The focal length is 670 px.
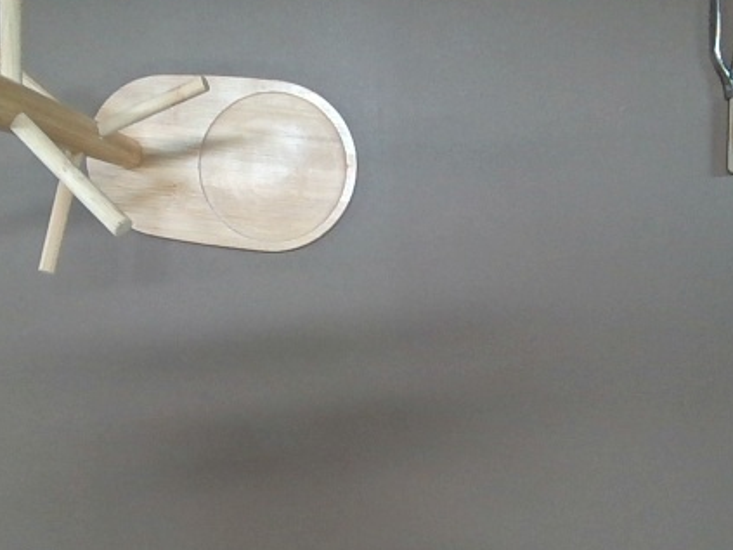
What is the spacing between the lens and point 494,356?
58.5 centimetres

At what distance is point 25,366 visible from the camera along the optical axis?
54.2 centimetres

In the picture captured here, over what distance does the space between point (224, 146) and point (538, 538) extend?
0.439 metres

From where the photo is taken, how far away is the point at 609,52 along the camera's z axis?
1.875 feet

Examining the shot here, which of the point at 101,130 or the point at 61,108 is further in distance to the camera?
the point at 101,130

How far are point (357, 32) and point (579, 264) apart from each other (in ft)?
0.870

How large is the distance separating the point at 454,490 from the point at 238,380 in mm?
215

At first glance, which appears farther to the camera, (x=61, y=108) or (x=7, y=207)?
(x=7, y=207)

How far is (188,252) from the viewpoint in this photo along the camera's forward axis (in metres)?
0.549

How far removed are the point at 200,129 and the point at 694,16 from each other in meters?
0.408

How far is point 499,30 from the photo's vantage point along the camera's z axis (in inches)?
22.05

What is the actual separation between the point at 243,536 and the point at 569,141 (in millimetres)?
438

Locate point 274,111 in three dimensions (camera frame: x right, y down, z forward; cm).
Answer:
(-7.5, -13.1, 54.5)

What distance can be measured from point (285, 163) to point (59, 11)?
0.214 m

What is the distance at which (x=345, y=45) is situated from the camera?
1.796ft

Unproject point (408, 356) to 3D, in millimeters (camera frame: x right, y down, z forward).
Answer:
(34, 70, 577)

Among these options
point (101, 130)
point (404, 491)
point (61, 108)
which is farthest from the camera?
point (404, 491)

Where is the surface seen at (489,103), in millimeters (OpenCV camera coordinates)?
(98, -138, 564)

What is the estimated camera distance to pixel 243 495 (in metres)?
0.573

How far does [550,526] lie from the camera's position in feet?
1.989

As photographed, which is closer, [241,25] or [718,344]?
[241,25]

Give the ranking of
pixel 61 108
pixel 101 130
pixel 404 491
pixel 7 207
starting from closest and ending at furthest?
pixel 61 108
pixel 101 130
pixel 7 207
pixel 404 491

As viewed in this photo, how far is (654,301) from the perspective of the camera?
1.956 feet
